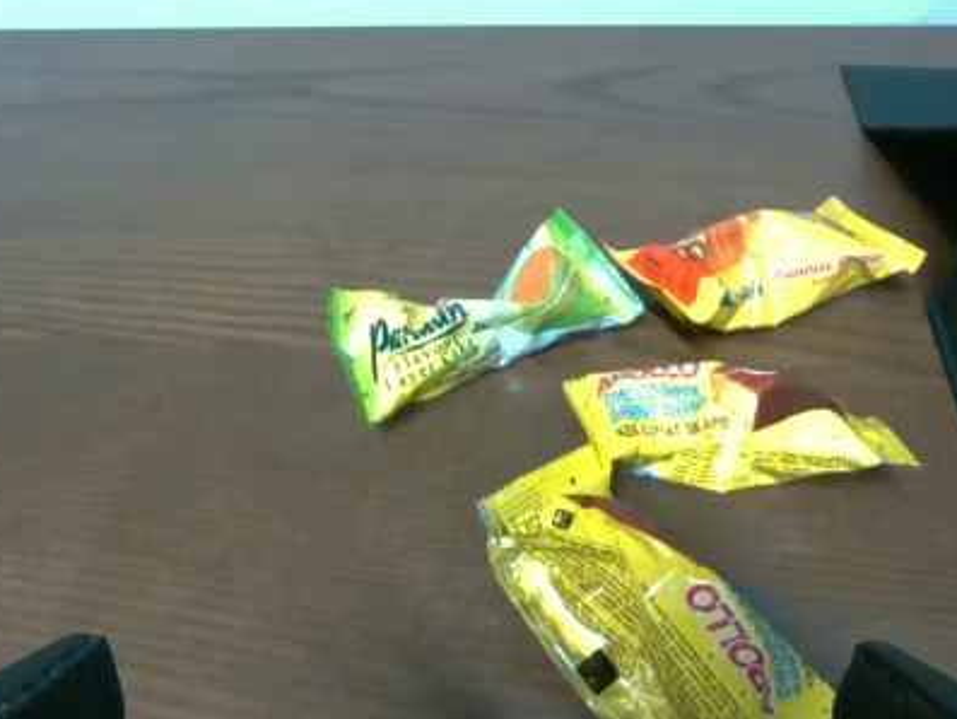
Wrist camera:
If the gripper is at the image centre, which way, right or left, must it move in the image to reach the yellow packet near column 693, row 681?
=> right
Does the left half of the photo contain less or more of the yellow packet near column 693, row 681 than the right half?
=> less
